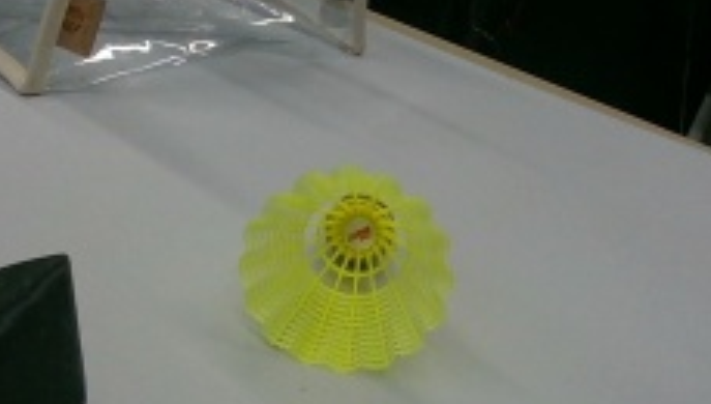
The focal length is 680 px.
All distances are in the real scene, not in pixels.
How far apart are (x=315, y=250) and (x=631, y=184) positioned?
0.750 feet

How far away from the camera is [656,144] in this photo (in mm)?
448

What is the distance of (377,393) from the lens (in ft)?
0.683

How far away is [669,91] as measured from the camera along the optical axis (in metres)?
1.807

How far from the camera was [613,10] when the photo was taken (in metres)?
1.821

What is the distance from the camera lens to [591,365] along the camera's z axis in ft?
0.786

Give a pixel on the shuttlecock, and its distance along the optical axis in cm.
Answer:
(349,271), 24.3 cm

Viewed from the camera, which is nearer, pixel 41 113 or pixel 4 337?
pixel 4 337

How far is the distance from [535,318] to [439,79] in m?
0.264

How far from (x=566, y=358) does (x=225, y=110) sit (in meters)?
0.227

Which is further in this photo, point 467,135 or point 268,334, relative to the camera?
point 467,135

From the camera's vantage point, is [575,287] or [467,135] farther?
[467,135]

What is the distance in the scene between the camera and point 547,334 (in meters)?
0.251

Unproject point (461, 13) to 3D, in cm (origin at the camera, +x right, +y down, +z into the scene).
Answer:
(29.9, -52.9, 194.3)

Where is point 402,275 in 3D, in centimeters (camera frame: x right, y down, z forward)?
(1.6, 2.5, 22.8)

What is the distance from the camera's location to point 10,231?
0.245m

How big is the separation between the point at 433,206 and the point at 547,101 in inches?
8.22

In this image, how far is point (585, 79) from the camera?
1939mm
